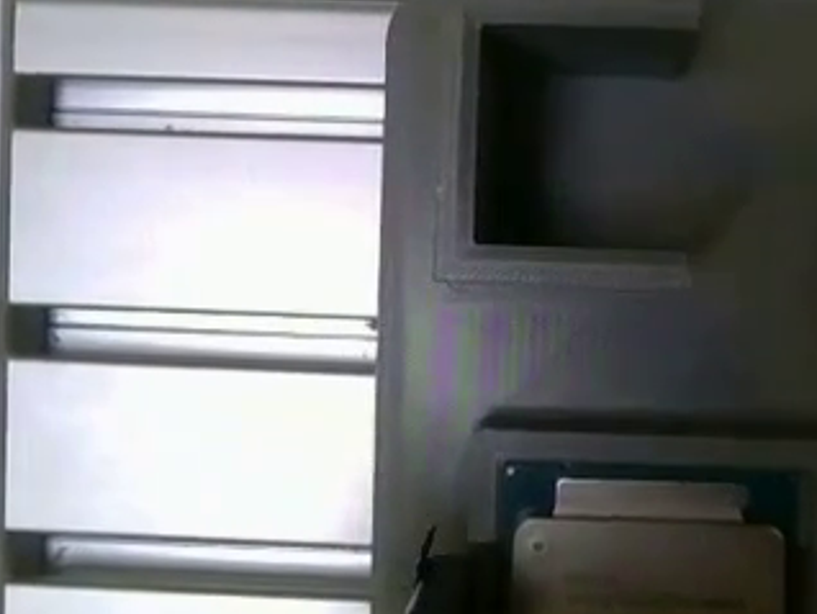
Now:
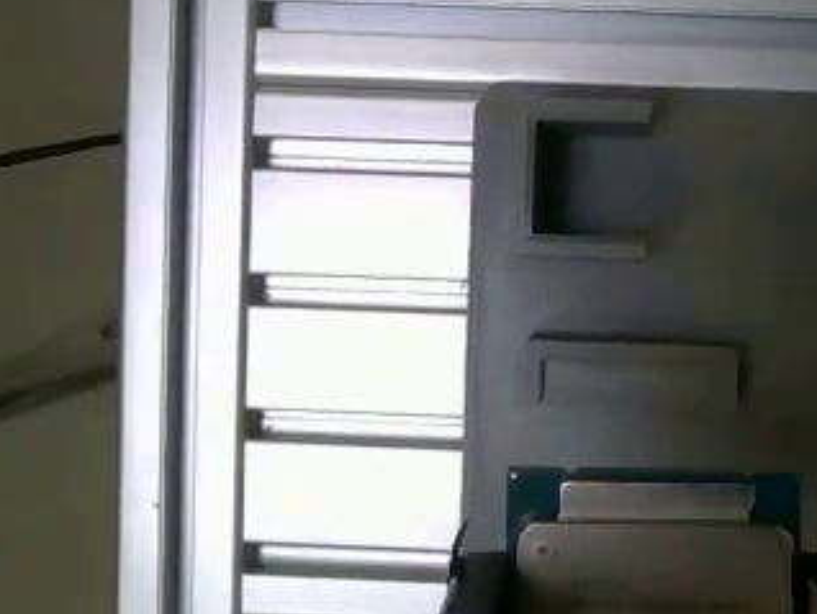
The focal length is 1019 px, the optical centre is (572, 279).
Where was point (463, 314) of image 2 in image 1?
[371, 374]
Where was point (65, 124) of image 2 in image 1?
hidden
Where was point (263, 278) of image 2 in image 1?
[44, 312]
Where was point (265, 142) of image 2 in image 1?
[41, 86]
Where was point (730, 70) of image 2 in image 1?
out of view
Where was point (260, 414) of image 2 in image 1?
[38, 541]
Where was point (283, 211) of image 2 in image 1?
[74, 202]
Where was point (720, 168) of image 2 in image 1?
[813, 127]
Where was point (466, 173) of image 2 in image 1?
[375, 137]
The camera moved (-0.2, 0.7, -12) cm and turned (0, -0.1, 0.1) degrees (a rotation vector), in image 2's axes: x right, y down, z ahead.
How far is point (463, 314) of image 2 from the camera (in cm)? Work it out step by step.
Same point in image 1: (371, 374)
Lens distortion: small
Corrected for the turn = (371, 374) rotated by (0, 0.1, -0.1) degrees = (373, 374)
Shift in x = 373 - 463 = -90 px
Pixels from centre = 373 - 572 = -199 px
Depth = (focal length · move right - pixels from centre · move ahead) / shift = (1019 · (-0.2) - (-199) · (-12)) / (-90) = (-203.8 - 2388) / (-90) = -2591.8 / (-90) = 28.8 cm
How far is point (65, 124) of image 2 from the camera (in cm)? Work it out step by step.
Same point in image 1: hidden, so can't triangulate
Depth ≈ 109.8 cm
